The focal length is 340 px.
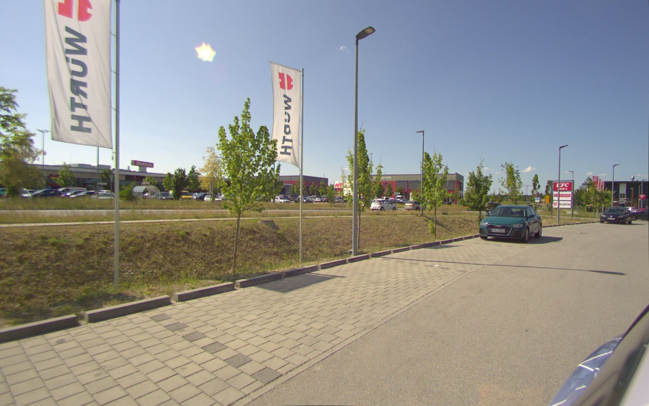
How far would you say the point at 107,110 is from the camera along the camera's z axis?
8.83 m

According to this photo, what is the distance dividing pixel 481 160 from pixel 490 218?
14.3 metres

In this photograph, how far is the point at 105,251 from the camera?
1033cm

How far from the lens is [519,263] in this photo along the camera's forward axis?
8.24m

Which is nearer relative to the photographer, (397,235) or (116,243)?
(116,243)

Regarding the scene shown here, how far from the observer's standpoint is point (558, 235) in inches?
601

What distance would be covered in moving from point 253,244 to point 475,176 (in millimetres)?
19261

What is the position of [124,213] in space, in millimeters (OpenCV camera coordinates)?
(-9318, 677, 15999)

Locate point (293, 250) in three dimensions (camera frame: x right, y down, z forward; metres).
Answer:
(-1.20, 2.22, 15.02)

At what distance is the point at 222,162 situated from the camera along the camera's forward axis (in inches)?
410

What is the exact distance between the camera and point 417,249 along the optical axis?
10494 millimetres

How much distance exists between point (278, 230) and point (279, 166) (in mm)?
4697

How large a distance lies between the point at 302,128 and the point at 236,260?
577cm

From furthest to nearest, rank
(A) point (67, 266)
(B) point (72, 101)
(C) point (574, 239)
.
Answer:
(C) point (574, 239)
(A) point (67, 266)
(B) point (72, 101)

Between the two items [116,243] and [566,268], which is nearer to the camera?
[566,268]

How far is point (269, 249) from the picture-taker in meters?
14.2

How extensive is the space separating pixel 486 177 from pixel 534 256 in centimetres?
1762

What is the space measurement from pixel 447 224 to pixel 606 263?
20307 mm

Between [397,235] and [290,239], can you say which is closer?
[290,239]

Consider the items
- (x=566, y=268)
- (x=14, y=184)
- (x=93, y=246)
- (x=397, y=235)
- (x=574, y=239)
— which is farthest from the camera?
(x=14, y=184)

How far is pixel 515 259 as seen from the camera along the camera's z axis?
882cm

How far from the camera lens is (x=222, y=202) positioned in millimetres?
10469

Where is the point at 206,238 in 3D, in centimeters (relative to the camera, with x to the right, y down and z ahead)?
(-437, 143, 1291)
